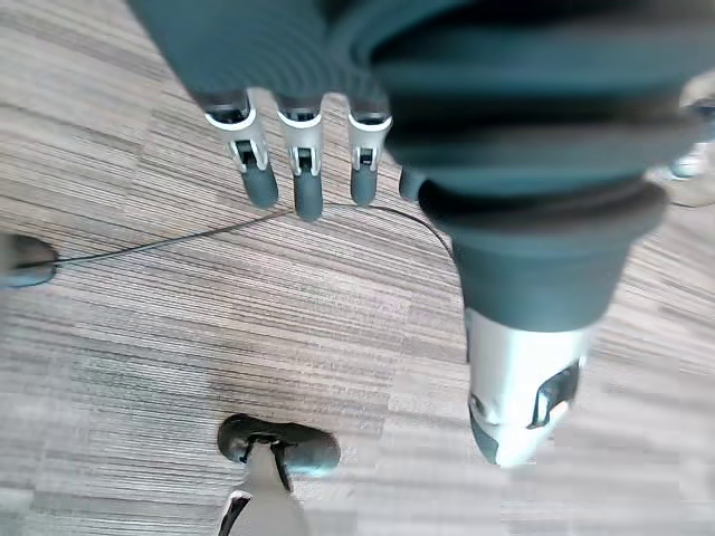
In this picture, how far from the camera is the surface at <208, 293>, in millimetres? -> 526 mm.
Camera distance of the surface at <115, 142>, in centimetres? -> 49.7 cm.
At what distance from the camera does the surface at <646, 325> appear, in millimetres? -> 815 mm.
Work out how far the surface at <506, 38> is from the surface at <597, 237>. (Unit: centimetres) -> 5.6 cm.
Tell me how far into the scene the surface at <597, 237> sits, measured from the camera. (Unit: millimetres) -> 91 mm.
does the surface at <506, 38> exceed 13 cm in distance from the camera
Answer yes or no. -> No.
